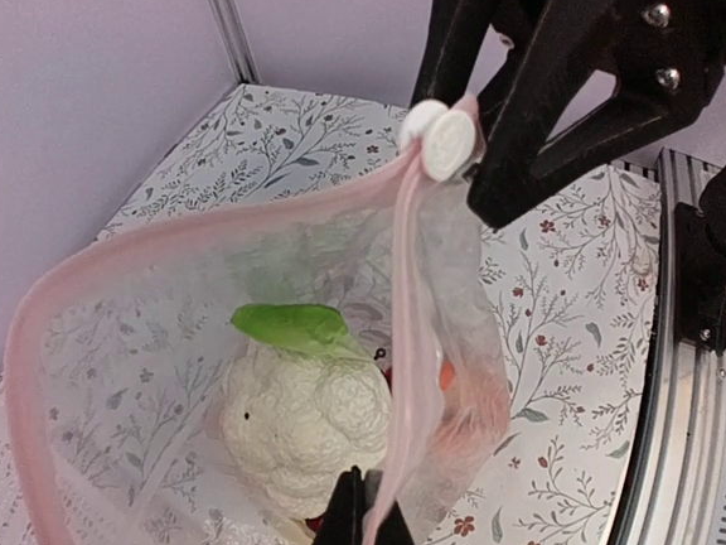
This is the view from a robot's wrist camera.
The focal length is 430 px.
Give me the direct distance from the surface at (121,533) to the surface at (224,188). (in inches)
roughly 17.3 inches
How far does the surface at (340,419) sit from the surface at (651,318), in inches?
roughly 14.7 inches
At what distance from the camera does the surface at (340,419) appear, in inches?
roughly 7.0 inches
